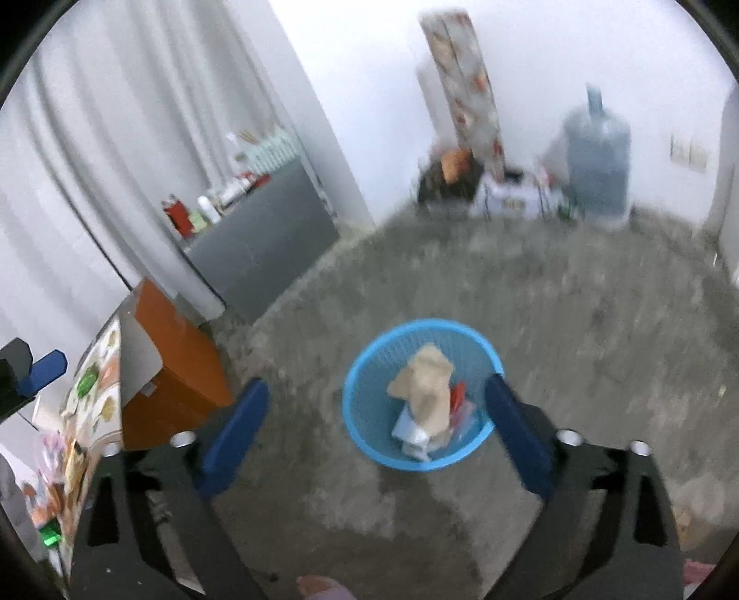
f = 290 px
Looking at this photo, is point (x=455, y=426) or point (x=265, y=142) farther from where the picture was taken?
point (x=265, y=142)
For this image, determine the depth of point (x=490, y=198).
approx. 952 millimeters
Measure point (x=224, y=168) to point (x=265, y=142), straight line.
approx. 296 millimeters
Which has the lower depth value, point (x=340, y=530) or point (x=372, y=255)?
point (x=340, y=530)
